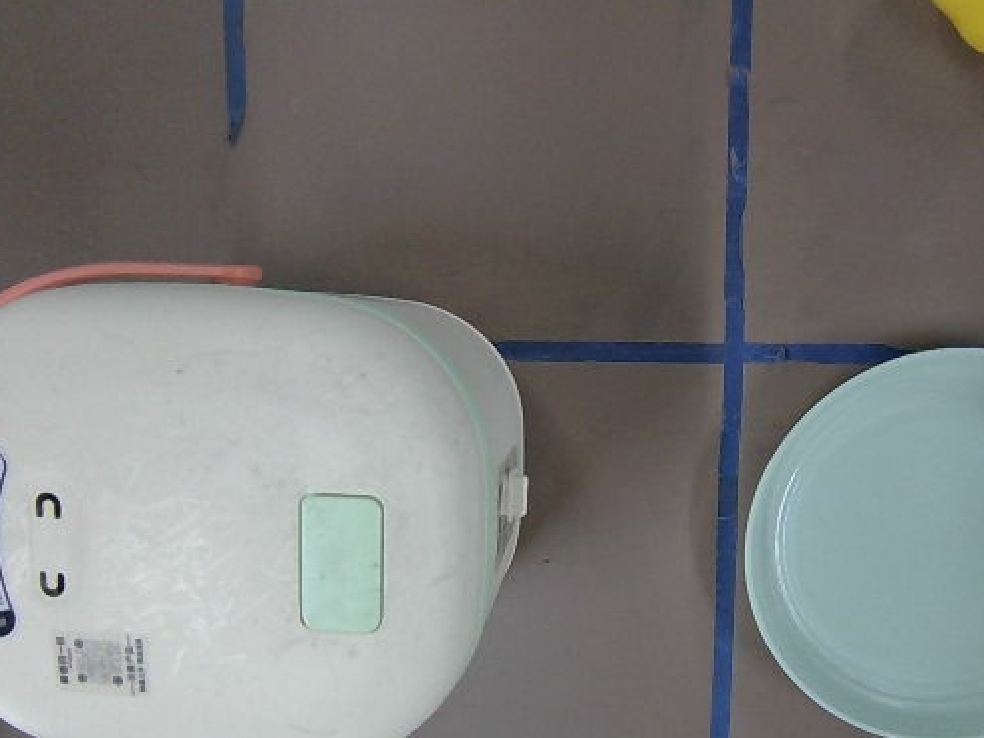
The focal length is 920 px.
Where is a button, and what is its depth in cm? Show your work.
Pixel: (340, 528)
Edges: (340, 496), (340, 631)
Size in pixels = 631 − 496 = 135 px
Physical size ≈ 4.4 cm
Distance = focal length × physical size / size in pixels = 920 × 4.4 / 135 = 30.0 cm
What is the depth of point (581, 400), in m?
0.462
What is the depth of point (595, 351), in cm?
45.8
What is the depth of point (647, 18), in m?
0.430
